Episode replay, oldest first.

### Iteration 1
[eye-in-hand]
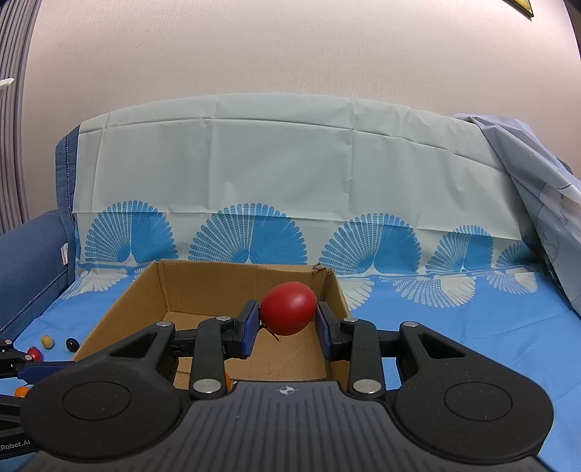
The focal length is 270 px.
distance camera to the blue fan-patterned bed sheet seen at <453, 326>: 0.445 meters.
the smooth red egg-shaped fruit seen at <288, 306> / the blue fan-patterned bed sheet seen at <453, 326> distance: 0.474 meters.
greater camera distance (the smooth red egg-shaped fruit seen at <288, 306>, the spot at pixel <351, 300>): The spot at pixel <351, 300>.

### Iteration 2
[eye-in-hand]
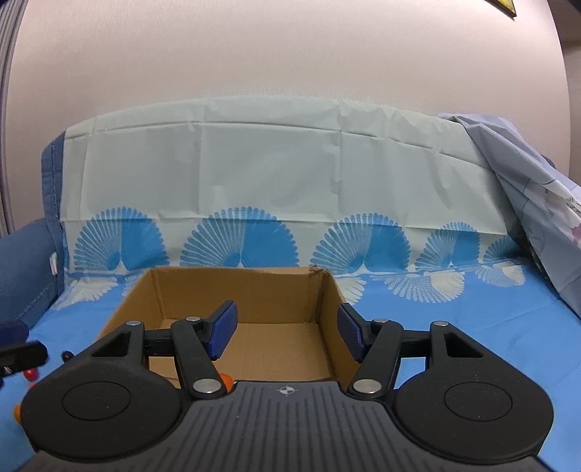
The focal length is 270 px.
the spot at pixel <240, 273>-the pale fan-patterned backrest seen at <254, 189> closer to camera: The spot at pixel <240, 273>.
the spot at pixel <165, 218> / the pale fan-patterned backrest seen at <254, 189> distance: 0.214 meters.
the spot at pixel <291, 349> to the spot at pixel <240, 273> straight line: 0.136 meters.
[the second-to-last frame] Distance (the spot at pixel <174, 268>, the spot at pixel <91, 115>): 0.703 meters.
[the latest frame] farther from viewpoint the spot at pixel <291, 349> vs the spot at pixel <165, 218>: The spot at pixel <165, 218>.
